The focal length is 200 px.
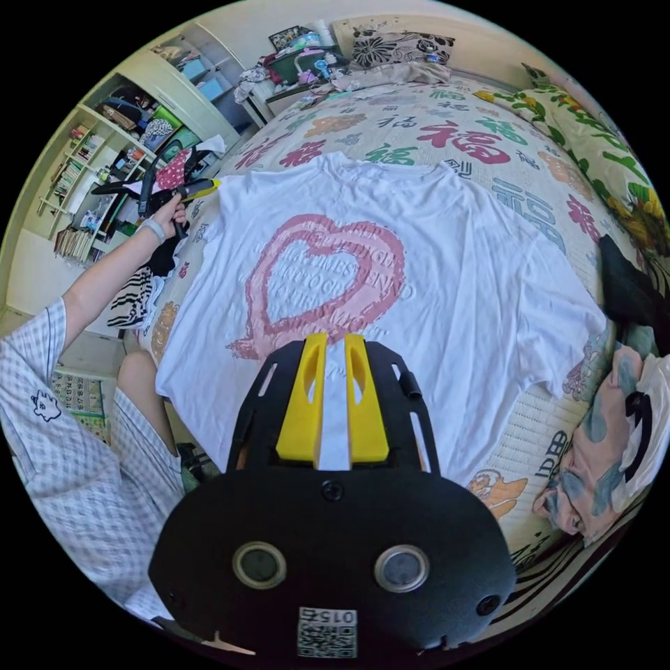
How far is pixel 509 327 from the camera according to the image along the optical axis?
17.4cm

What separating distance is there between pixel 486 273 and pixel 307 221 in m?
0.281

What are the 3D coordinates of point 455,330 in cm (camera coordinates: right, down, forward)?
(13.8, -1.1, 19.7)

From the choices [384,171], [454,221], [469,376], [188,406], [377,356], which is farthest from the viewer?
[188,406]

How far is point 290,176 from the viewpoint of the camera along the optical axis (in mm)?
350

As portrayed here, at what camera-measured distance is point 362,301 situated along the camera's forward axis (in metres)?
0.238

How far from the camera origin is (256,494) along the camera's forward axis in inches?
1.65

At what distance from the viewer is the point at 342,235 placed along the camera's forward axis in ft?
0.868

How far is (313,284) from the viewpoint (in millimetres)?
265

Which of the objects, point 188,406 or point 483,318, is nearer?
point 483,318

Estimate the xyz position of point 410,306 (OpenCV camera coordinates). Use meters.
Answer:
(0.091, -0.039, 0.219)

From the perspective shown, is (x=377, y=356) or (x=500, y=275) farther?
(x=500, y=275)

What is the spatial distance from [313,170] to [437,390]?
467 mm

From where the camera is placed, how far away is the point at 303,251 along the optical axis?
28.3cm

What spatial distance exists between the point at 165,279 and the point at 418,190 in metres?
0.693

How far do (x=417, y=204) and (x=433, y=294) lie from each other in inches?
5.86

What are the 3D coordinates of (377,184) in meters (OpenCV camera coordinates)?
(0.073, -0.257, 0.262)

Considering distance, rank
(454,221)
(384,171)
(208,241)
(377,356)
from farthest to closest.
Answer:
(208,241)
(384,171)
(454,221)
(377,356)

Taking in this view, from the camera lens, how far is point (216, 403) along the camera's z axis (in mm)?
298

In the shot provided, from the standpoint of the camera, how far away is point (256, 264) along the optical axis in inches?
12.36

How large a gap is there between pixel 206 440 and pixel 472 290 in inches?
19.64

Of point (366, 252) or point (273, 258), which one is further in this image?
point (273, 258)
